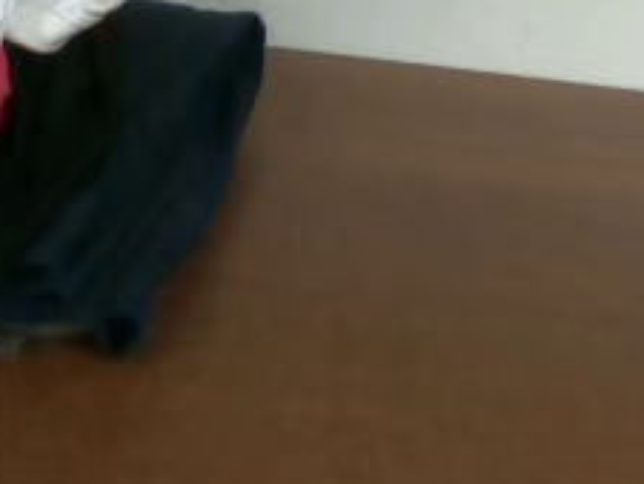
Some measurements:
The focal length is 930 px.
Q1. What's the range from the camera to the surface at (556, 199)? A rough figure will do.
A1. Roughly 19 in.

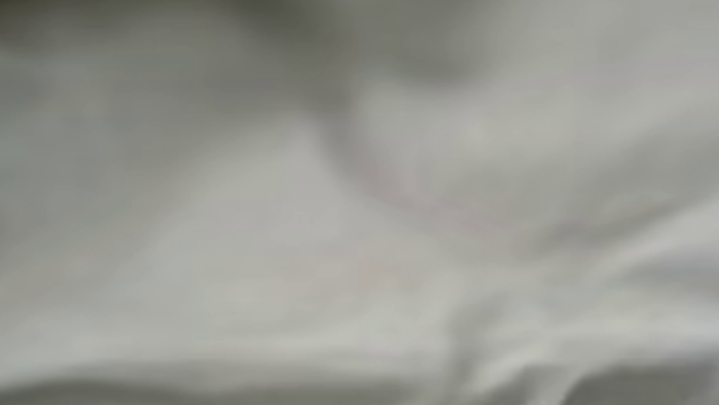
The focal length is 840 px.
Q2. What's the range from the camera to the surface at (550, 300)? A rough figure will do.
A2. Roughly 7 in.

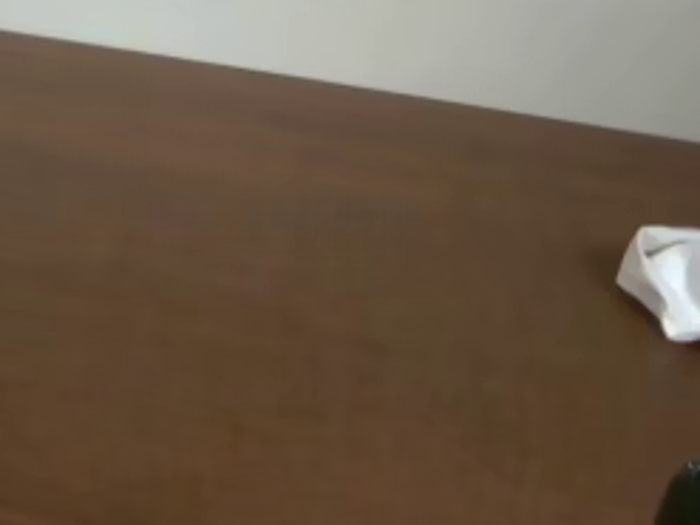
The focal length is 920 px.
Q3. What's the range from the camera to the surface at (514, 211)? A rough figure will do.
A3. Roughly 20 in.

